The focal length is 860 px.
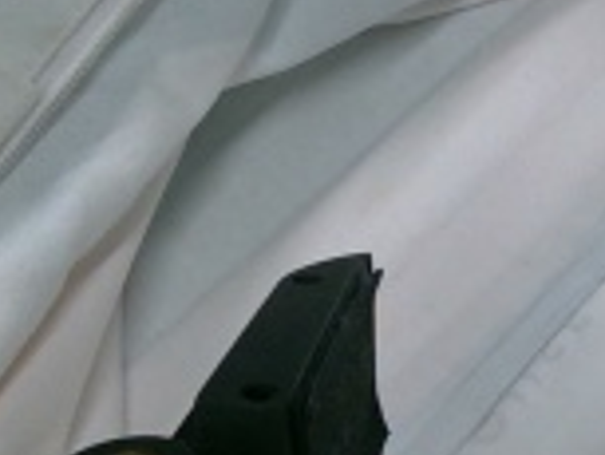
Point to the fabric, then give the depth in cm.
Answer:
[567, 425], 17.7 cm

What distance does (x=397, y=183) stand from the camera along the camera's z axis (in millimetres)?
246

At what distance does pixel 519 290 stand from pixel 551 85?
2.53 inches

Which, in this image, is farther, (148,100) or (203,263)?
(203,263)

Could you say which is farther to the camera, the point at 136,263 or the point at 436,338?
the point at 136,263

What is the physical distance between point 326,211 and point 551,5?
0.093m

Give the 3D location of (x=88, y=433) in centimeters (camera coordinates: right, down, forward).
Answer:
(-5.4, 5.4, 23.6)

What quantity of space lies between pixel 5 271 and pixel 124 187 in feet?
0.101

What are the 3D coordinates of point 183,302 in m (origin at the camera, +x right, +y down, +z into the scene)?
(-0.031, 0.021, 0.252)

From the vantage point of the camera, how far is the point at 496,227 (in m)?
0.230

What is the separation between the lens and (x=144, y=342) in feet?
0.820

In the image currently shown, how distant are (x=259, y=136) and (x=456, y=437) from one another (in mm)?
115

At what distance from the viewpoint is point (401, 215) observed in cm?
24.1

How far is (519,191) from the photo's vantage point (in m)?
0.232

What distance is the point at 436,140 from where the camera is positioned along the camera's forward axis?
0.249 m

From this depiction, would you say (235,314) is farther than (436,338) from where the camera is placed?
Yes

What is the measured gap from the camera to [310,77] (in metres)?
0.272

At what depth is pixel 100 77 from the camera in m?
0.212
